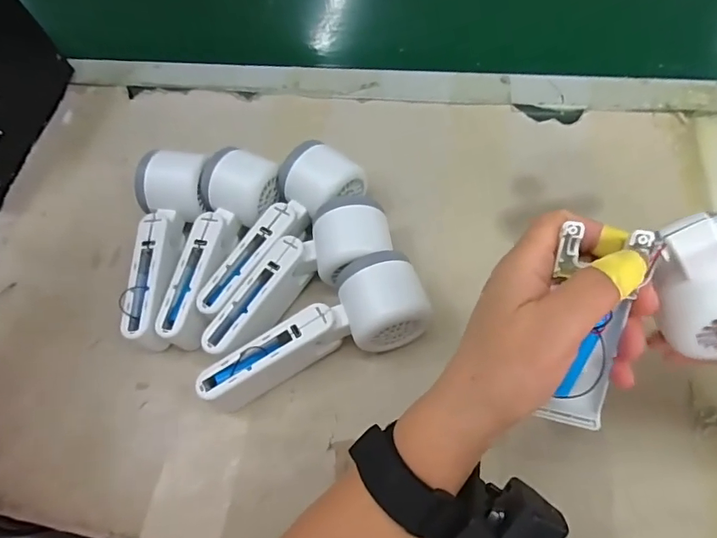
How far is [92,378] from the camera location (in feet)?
1.241

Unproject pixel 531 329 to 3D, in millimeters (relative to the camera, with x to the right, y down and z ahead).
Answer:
(77, 27, 218)

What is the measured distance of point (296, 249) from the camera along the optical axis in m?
0.368

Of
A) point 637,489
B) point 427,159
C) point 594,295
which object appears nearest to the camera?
point 594,295

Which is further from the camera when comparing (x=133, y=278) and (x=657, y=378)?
(x=133, y=278)

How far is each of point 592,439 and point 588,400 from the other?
3.29 inches

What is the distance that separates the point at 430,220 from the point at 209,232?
0.595 feet

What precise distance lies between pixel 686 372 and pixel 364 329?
0.722 feet

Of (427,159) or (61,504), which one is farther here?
(427,159)

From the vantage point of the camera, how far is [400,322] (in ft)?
1.115

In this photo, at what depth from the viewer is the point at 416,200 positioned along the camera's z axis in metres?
0.428

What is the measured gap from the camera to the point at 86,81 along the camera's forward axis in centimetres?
52.8

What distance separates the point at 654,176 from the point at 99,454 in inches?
18.95

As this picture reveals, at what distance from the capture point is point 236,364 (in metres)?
0.335

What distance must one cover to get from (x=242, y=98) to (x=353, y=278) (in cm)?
25.7

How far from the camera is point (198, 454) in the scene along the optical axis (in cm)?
35.0

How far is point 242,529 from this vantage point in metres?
0.321

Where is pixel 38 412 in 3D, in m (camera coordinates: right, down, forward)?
(-0.237, 0.107, 0.365)

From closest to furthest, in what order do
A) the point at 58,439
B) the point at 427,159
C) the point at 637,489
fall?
the point at 637,489 < the point at 58,439 < the point at 427,159

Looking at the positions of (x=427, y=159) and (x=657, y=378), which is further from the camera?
(x=427, y=159)

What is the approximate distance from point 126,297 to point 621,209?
0.393 meters

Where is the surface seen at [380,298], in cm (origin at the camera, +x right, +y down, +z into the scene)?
(1.5, 2.0, 33.7)

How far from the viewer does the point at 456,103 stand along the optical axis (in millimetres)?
455
